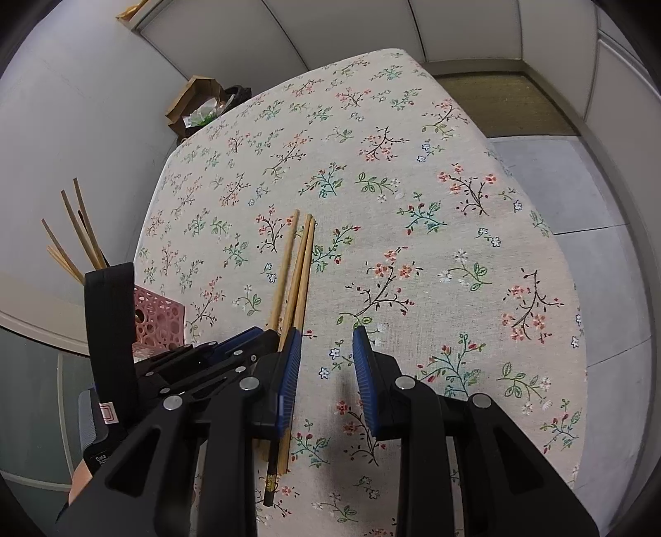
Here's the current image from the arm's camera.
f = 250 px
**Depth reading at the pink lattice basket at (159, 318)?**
24.9 centimetres

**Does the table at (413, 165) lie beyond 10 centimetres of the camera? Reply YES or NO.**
YES

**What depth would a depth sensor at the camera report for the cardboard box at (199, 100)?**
61.0 centimetres

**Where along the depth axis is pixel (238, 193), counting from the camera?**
31.4 centimetres

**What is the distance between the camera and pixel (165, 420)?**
5.4 centimetres

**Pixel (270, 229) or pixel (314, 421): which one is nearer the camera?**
pixel (314, 421)

